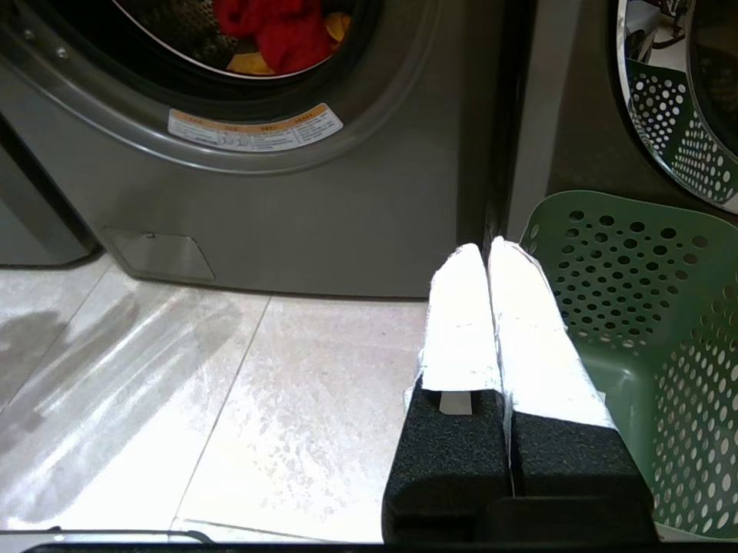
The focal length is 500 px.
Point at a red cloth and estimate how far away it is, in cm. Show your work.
Location: (274, 29)
Edges: (234, 37), (328, 37)
Size in the image = 328 - 234 = 94 px
Actual size ≈ 13.8 cm
Distance from the camera = focal length × actual size / size in the image = 500 × 13.8 / 94 = 73.4 cm
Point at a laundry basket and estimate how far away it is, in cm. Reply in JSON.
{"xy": [669, 300], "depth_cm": 69.6}
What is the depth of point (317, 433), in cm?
74.0
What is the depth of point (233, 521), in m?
0.664
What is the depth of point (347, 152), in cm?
64.4
